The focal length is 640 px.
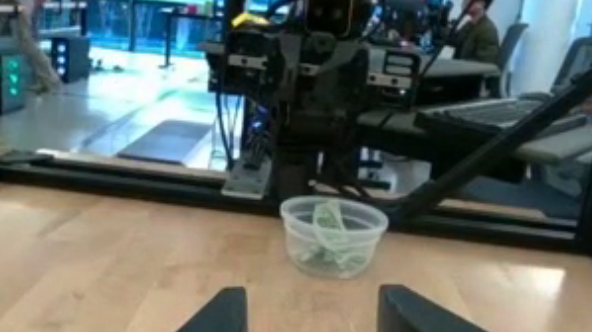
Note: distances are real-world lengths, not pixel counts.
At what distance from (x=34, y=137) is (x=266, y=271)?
381.6 centimetres

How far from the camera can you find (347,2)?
1.979 ft

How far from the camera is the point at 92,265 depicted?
0.570m

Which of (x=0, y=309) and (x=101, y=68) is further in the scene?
(x=101, y=68)

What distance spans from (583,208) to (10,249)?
2.086 ft

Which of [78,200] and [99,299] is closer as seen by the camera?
[99,299]

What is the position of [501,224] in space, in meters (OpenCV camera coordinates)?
(0.249, 0.072, 0.800)

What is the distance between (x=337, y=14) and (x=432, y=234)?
303mm

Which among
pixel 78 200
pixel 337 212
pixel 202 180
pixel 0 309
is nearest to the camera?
pixel 0 309

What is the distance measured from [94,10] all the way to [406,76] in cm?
510.6

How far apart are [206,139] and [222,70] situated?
3.837 meters

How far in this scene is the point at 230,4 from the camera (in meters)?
1.238

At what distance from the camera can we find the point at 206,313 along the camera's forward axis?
9.3 centimetres

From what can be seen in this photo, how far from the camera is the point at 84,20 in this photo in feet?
16.942

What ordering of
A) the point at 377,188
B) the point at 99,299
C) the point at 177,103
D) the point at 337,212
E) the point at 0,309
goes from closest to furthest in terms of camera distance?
the point at 0,309, the point at 99,299, the point at 337,212, the point at 377,188, the point at 177,103

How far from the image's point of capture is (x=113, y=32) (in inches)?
208.97

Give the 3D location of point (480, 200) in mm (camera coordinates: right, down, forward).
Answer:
(280, 54, 1005)

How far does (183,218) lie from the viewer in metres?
0.723

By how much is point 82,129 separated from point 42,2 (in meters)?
1.310

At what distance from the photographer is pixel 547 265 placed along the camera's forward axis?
2.355ft

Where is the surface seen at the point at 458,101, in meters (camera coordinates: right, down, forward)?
(0.344, -0.136, 1.411)

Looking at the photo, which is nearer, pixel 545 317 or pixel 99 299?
pixel 99 299

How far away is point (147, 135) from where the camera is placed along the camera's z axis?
4392mm
